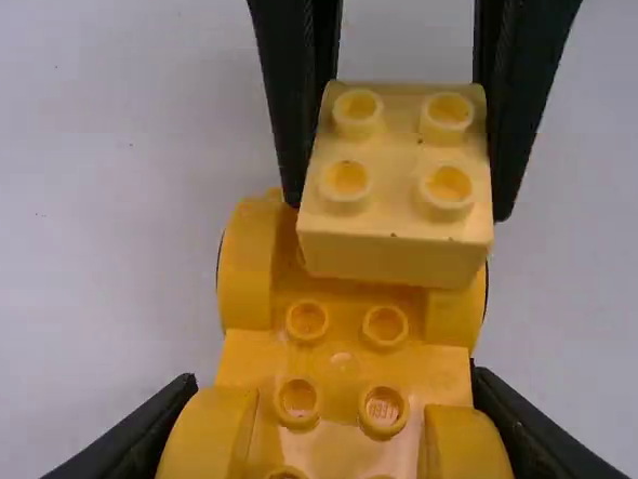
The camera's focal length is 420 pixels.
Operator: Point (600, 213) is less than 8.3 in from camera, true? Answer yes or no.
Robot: Yes.
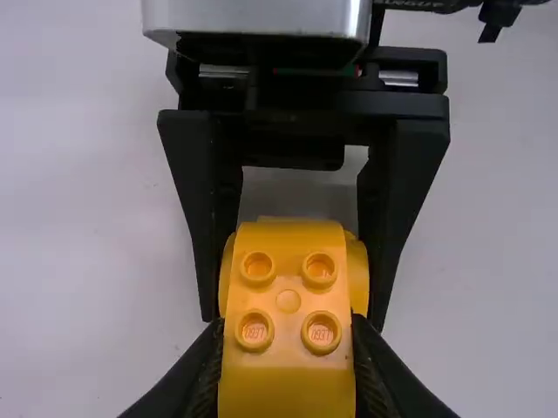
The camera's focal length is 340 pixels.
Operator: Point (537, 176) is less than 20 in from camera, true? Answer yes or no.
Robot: Yes.
